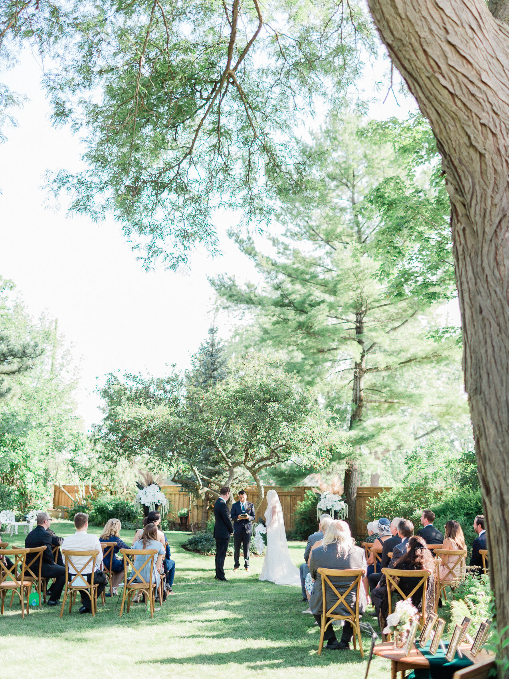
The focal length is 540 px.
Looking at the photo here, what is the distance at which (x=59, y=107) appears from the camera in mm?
6719

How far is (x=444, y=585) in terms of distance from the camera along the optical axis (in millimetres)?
7418

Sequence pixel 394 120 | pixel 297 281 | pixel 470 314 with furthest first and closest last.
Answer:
pixel 297 281 > pixel 394 120 > pixel 470 314

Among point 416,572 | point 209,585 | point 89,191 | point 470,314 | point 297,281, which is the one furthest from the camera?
point 297,281

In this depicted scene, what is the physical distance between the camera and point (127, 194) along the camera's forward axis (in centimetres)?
647

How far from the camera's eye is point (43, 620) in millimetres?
6641

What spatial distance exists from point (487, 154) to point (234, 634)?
18.8 feet

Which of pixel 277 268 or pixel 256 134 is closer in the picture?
pixel 256 134

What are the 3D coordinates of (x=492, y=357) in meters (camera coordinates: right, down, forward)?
(1.08, 0.08, 2.47)

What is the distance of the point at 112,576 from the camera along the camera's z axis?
27.4ft

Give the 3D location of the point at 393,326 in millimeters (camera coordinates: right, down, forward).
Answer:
(4530, -437, 17688)

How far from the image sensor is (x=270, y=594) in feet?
28.7

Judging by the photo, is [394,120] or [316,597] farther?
[394,120]

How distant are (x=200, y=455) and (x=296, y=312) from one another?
5.75 meters

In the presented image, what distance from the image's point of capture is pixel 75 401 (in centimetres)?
3700

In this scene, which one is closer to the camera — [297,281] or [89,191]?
[89,191]

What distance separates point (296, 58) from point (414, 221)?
5038 mm

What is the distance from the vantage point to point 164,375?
14898mm

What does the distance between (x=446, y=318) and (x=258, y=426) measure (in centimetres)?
1267

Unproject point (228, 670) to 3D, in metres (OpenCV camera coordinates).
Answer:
(-0.23, 3.00, 4.91)

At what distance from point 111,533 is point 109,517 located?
36.9 feet

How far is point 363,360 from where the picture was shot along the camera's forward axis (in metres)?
17.2

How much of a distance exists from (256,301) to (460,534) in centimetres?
1091
